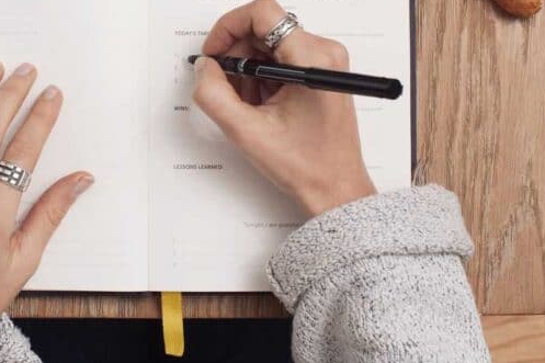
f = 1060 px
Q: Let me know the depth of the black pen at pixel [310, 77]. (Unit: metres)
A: Around 0.526 m.
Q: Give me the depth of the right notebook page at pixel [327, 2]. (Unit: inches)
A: Somewhere near 23.0 in.
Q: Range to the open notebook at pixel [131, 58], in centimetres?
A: The depth is 58.1 cm.
